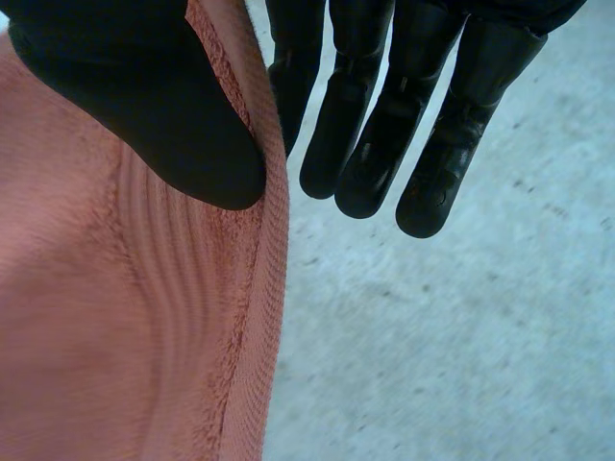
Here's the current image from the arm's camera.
### what depth is point <344, 420> at
52.5 centimeters

### Point <462, 197> — depth?
65.0 centimeters

### Is point <570, 437> nearer the camera than point <602, 96> is?
yes

### Could you estimate how far point <500, 193> is from the camera?
64.8 centimeters

### Distance of point <608, 299> from the lens?
56.7 centimeters

